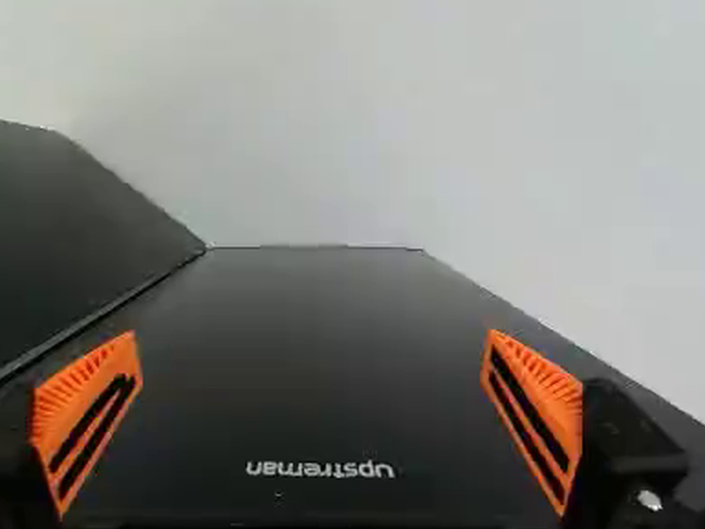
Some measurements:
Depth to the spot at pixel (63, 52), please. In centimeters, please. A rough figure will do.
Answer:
83 centimeters
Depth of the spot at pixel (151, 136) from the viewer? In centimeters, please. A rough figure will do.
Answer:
88 centimeters
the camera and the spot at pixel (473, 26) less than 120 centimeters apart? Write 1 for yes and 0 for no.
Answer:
1
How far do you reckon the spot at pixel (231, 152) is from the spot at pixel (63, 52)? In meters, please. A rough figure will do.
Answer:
0.41 meters
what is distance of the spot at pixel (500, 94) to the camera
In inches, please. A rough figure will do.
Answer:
37 inches
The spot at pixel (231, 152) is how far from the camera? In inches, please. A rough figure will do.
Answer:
35 inches
